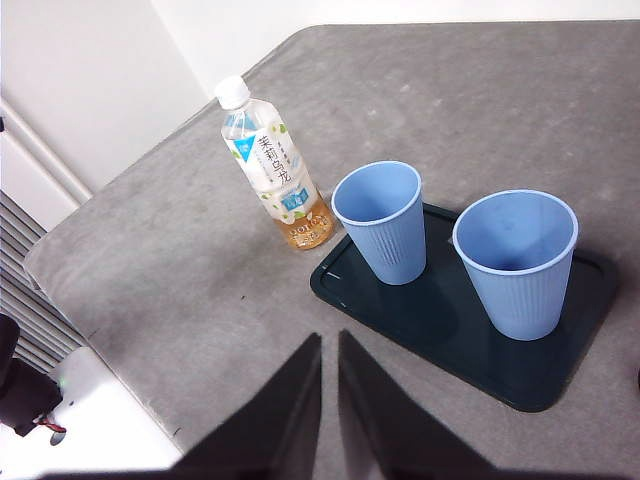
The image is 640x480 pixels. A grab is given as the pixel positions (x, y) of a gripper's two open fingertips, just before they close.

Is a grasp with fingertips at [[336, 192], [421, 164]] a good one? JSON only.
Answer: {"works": false, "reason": "slips"}

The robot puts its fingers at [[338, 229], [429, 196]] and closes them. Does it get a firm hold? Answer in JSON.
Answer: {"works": true}

